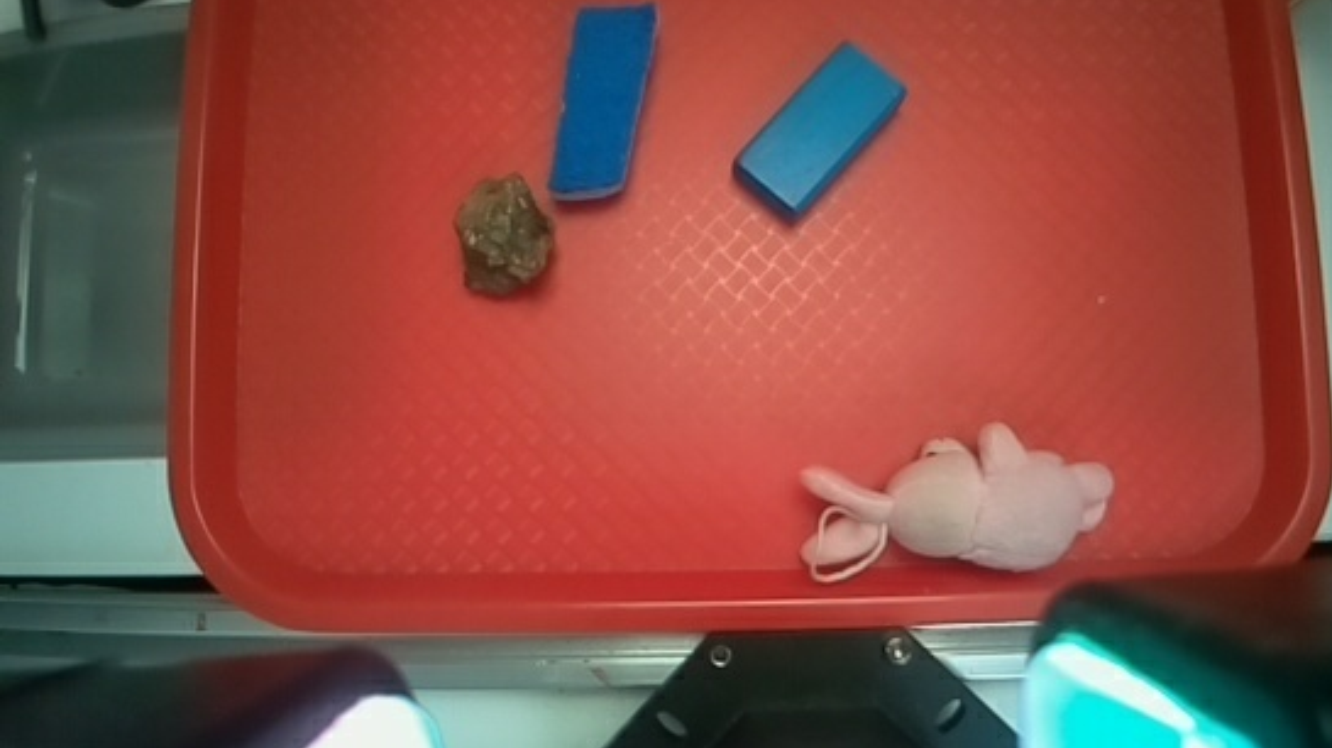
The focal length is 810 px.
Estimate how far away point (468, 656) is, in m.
0.28
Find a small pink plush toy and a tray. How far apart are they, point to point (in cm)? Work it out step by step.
Small pink plush toy: at (978, 504), depth ≈ 26.6 cm
Tray: at (734, 565), depth ≈ 28.4 cm
Gap in the image plane ≈ 8.4 cm
Depth gap = 28.4 - 26.6 = 1.8 cm
Straight-line distance = √(gap in the image plane² + depth gap²) = √(8.4² + 1.8²) = 8.6 cm
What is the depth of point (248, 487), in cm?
28.2
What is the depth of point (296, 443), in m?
0.28
